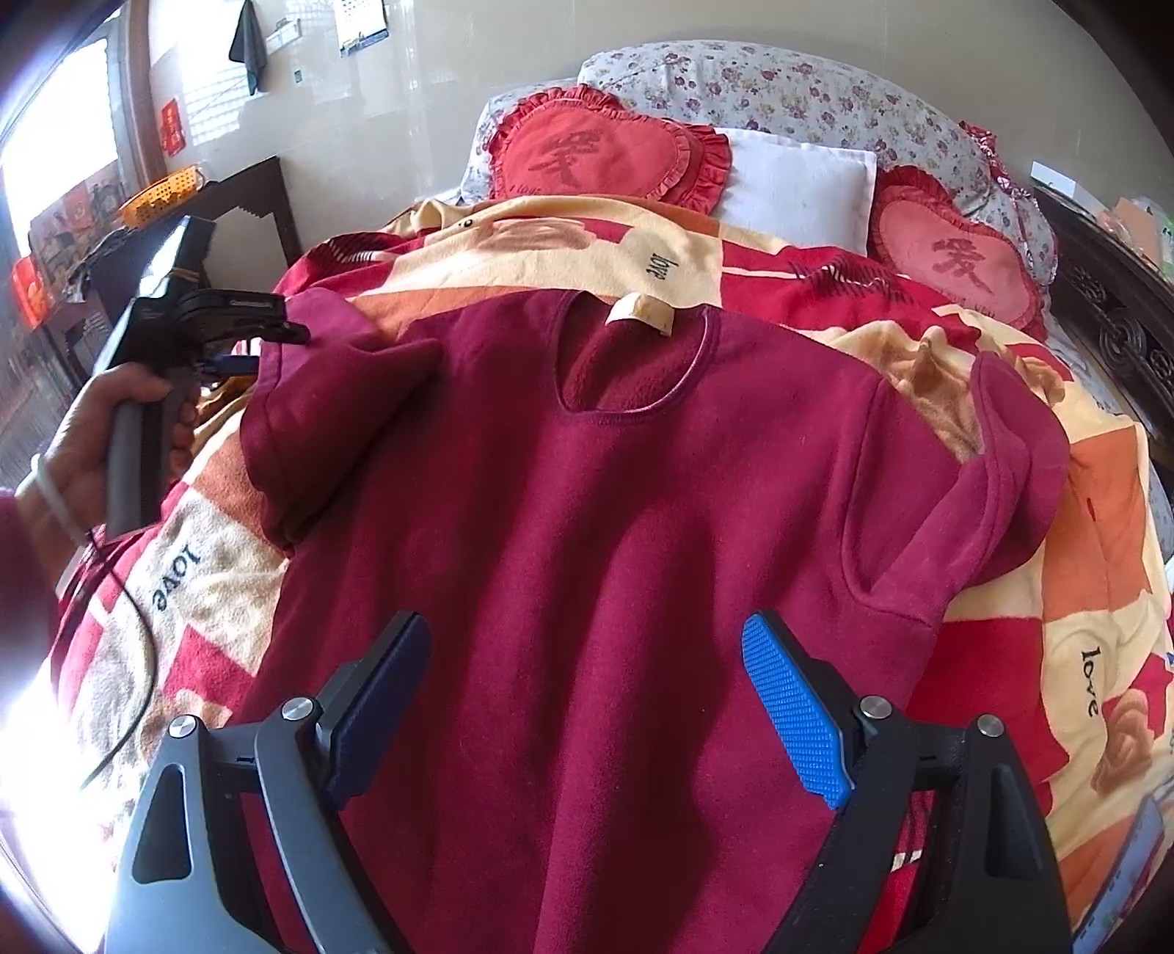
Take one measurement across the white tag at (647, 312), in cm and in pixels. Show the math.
Real span ~ 3.6 cm
Opposite edges: (613, 305), (673, 319)
Span in the image = sqrt((673 - 613)**2 + (319 - 305)**2) = 62 px
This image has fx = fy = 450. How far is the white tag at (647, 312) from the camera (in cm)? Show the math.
Distance = focal length * real span / span in the image = 450 * 3.6 / 62 = 26.1 cm
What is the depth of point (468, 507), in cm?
21.4
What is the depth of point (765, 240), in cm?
46.8
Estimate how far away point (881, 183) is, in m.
0.55
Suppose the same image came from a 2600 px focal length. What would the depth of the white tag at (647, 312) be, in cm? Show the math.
Distance = focal length * real span / span in the image = 2600 * 3.6 / 62 = 151.0 cm
